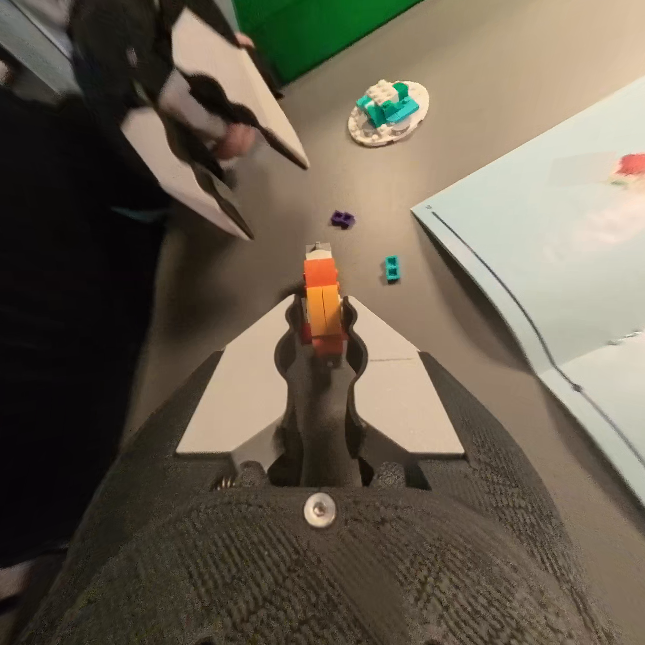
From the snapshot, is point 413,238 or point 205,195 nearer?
point 205,195

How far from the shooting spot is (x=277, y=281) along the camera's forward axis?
207mm

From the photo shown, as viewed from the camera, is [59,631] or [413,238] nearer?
[59,631]

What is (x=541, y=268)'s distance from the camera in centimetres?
13.3

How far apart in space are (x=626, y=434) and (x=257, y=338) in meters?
0.152

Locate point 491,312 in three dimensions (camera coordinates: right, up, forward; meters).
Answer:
(0.092, 0.005, 0.147)

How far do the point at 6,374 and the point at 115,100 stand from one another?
0.174 meters

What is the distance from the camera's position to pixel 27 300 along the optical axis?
173 mm

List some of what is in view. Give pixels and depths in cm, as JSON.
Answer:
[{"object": "white round plate", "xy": [366, 136], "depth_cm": 21.9}, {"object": "green bin", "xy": [314, 35], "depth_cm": 25.9}]

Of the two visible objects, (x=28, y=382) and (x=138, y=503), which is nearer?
(x=138, y=503)

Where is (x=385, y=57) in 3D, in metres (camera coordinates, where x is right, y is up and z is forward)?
(0.058, 0.243, 0.249)

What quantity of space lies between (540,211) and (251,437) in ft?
0.586

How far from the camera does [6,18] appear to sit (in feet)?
6.111

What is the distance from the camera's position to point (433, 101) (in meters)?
0.211

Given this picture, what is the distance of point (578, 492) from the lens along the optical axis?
0.112 metres

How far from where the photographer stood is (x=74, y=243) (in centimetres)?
20.4

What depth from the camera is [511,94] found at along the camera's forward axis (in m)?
0.188

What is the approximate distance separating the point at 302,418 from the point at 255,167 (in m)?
0.238
